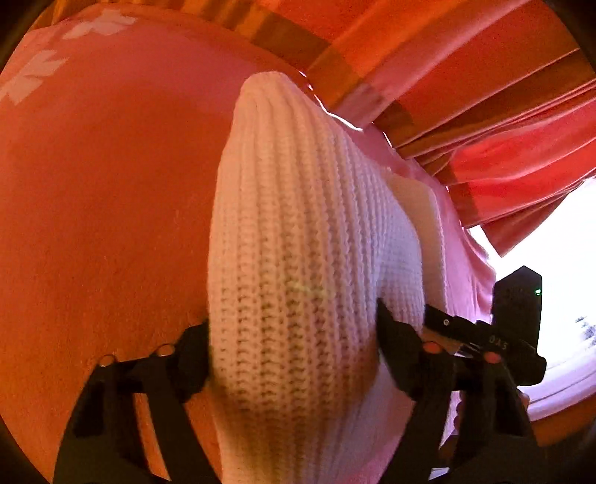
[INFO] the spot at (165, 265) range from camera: 11.4 centimetres.
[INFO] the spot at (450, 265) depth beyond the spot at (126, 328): 35.2 centimetres.
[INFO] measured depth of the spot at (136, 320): 9.3 centimetres.
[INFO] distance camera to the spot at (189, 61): 17.4 centimetres.
